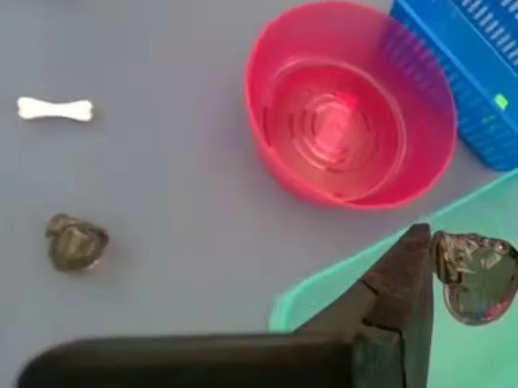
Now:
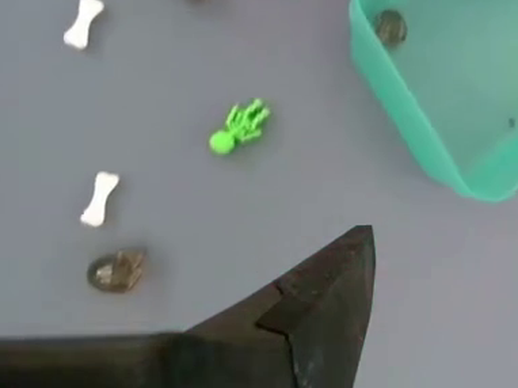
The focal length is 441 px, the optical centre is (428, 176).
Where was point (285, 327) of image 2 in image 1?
on the gripper
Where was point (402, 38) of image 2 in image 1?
hidden
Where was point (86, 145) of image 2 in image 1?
out of view
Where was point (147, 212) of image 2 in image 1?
out of view
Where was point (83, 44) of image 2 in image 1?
out of view
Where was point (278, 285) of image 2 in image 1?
on the gripper
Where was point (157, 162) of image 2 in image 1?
out of view
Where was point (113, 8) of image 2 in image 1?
out of view
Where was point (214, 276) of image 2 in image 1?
out of view
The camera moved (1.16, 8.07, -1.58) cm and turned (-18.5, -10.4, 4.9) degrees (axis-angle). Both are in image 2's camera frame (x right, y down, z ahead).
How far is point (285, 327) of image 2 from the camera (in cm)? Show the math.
In image 1: it moves with the camera, so can't triangulate
Depth by eye ≈ 6.1 cm
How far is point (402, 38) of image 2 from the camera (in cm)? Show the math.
In image 1: hidden, so can't triangulate
Depth by eye ≈ 25.8 cm
